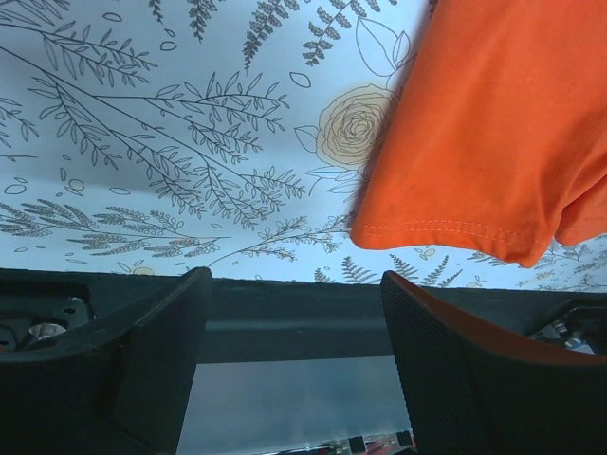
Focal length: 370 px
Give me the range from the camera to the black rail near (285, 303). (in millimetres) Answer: 259 millimetres.
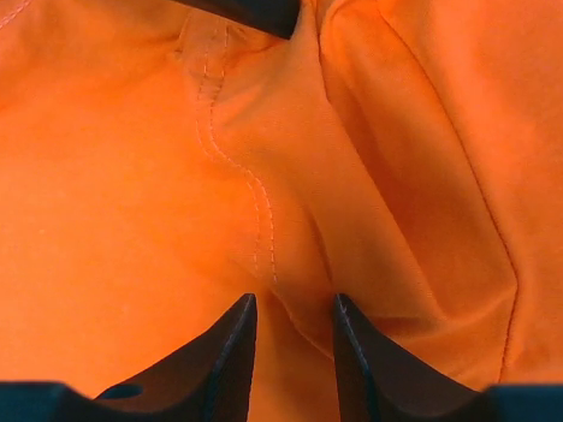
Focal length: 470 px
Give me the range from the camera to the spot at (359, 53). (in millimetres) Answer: 145 millimetres.
